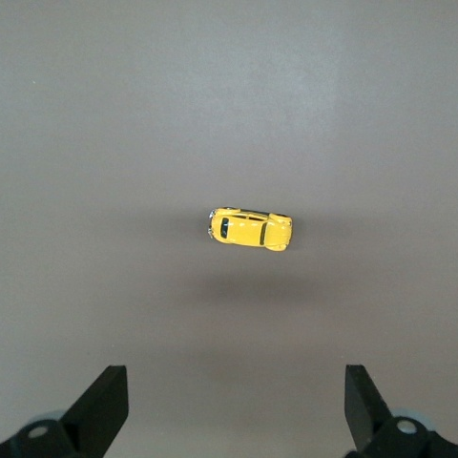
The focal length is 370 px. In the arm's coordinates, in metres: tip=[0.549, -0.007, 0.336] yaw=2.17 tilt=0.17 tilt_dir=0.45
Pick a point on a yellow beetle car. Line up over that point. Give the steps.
Yellow beetle car: at (239, 226)
Where the gripper would land: (258, 218)
Offset right in the image ~ -0.024 m
Offset up in the image ~ -0.008 m
Image right, in the arm's axes = (cos(yaw), sin(yaw)) = (cos(2.17), sin(2.17)) = (-0.564, 0.826)
Image up, in the arm's axes = (-sin(yaw), cos(yaw)) = (-0.826, -0.564)
Move = offset right * image right + offset up * image up = -0.024 * (-0.564, 0.826) + (-0.008) * (-0.826, -0.564) = (0.020, -0.015) m
Goal = tip + move = (0.549, -0.007) + (0.020, -0.015) = (0.569, -0.022) m
Distance to move = sqrt(0.020**2 + (-0.015)**2) = 0.025 m
Lined up already (within 0.02 m)? 0.025 >= 0.02, so no
